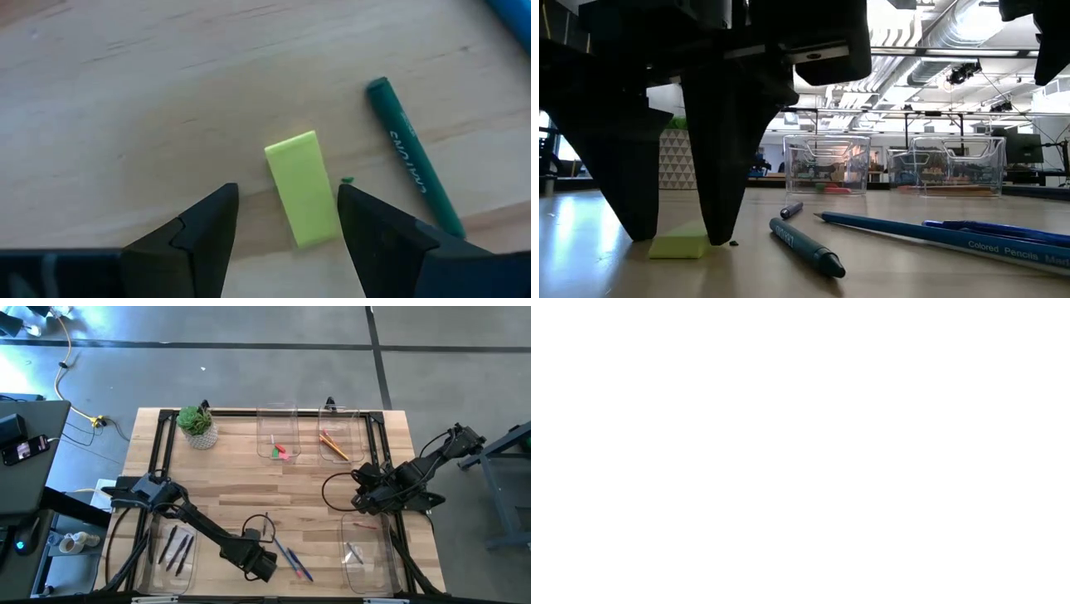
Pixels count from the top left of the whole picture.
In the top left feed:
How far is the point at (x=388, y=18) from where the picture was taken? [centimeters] 8.8 cm
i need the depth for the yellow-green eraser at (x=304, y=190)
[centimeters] 10.1 cm
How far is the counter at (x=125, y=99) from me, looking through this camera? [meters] 0.091 m
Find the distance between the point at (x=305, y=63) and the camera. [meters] 0.091 m
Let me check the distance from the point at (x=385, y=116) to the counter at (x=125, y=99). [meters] 0.090 m
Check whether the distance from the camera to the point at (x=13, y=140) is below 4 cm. no
